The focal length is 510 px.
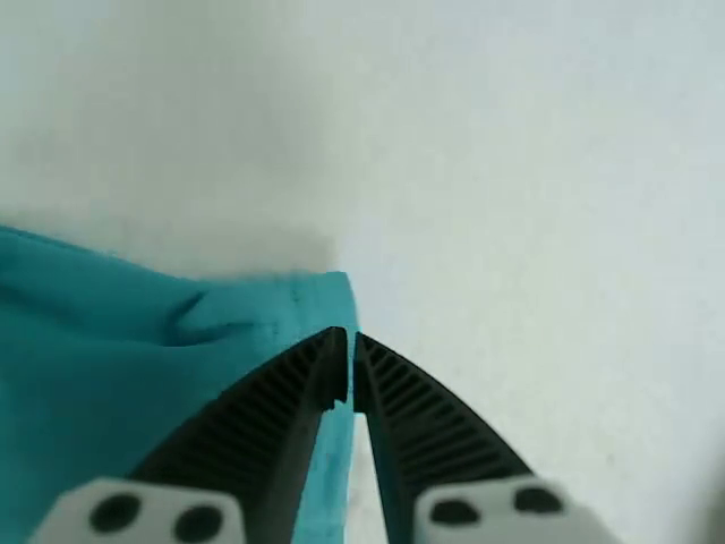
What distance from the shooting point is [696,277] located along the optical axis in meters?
0.19

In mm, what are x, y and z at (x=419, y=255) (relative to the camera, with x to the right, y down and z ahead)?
(17, -6, 191)

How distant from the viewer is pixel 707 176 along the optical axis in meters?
0.19

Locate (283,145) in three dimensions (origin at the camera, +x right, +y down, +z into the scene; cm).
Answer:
(-3.3, -4.7, 18.8)

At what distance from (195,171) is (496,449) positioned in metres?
0.15

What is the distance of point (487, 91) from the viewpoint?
189 millimetres

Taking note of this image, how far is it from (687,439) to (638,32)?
0.15m

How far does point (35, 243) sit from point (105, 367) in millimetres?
51

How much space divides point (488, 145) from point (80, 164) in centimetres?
14.9

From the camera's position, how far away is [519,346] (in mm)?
192

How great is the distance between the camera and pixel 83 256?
0.583 feet

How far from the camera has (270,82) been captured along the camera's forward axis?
7.35 inches

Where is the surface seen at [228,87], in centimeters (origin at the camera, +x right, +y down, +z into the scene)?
(-5.3, -6.7, 18.6)

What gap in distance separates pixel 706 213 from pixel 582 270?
0.05m

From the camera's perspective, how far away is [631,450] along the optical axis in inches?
7.66

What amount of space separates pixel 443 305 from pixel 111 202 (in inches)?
5.03

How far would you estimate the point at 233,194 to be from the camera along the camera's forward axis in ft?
0.62

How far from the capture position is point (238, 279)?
0.623ft
